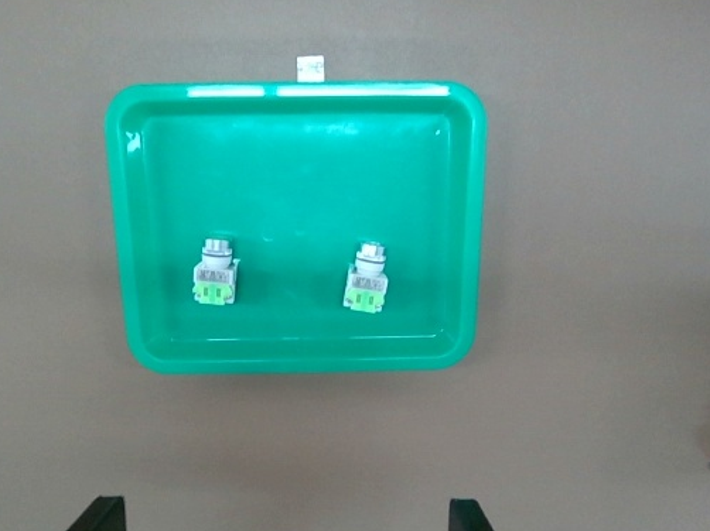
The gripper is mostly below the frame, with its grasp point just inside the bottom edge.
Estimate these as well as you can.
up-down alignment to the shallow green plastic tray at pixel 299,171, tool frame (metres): 0.155 up
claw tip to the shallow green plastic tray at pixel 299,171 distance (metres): 0.396
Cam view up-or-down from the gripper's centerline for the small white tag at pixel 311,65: up
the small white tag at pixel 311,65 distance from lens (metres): 0.489
